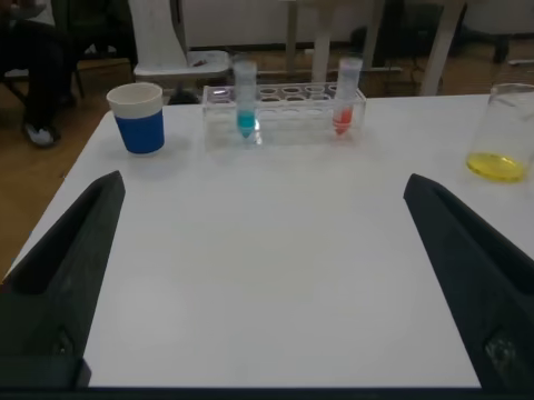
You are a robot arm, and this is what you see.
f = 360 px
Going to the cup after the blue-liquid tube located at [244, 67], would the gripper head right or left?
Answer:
left
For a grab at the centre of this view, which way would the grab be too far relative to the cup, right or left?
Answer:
right
